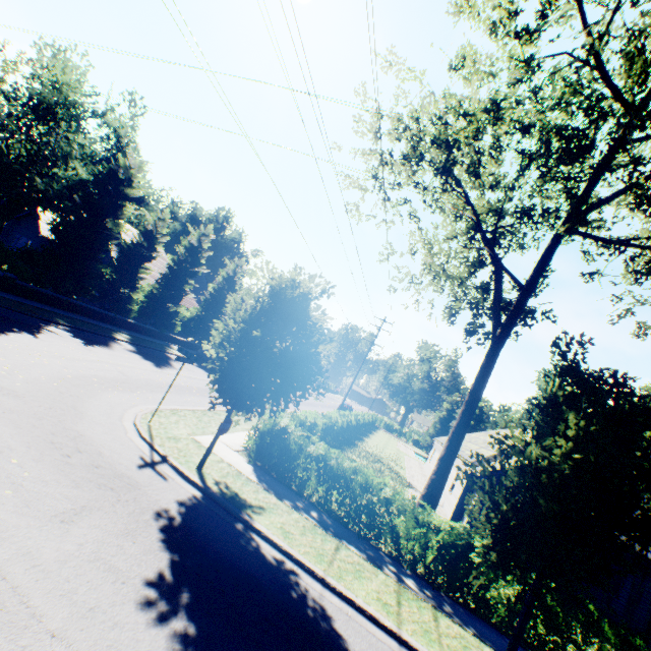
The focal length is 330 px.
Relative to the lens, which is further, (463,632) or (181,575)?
(463,632)

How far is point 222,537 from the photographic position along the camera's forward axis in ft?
22.3

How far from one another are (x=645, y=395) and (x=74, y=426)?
44.3 ft

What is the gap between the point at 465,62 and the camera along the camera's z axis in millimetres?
10102

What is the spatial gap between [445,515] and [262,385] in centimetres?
1619

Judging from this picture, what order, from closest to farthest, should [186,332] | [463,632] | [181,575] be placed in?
1. [181,575]
2. [463,632]
3. [186,332]

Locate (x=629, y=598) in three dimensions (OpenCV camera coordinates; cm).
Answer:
(1482, 1333, 1589)

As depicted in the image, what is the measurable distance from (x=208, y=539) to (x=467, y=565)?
7242 mm

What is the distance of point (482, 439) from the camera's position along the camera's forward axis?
2716 cm

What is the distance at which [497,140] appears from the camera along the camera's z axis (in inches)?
522

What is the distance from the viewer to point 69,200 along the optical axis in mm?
23484

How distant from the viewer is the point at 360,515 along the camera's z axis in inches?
397

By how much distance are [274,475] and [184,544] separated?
5.71 m

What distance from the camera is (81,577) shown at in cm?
444

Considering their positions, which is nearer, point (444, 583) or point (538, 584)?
point (538, 584)

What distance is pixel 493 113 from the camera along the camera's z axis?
39.3 feet

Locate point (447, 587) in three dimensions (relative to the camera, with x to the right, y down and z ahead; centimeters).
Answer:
(341, 734, 912)

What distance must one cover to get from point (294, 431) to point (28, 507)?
7.21 metres

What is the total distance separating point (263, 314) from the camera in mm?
9016

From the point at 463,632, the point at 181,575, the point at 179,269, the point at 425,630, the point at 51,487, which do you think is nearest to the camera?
the point at 181,575

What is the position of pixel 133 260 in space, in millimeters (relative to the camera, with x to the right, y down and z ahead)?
(-13861, -4669, 23531)

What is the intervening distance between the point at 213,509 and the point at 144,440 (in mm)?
2986

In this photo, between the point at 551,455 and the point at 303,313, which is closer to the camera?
the point at 551,455
